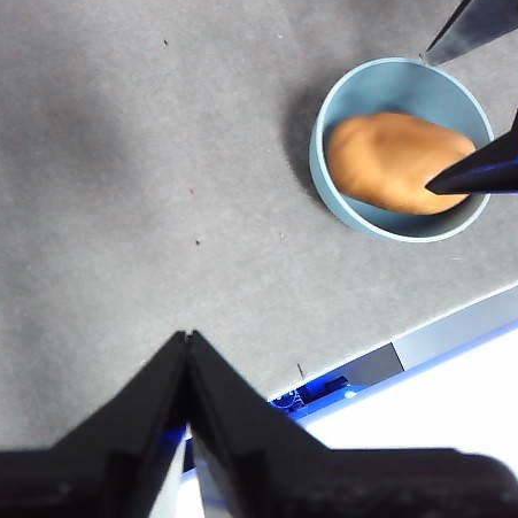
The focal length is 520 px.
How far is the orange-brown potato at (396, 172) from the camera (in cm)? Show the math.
Actual size ≈ 6.1 cm
Endpoints: (389, 209), (408, 113)
Size in the image = √((408 - 389)² + (209 - 113)²) = 98 px
Depth = focal length × actual size / size in the image = 520 × 6.1 / 98 = 32.4 cm
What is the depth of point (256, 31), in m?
0.386
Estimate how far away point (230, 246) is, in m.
0.356
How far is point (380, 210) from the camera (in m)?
0.360
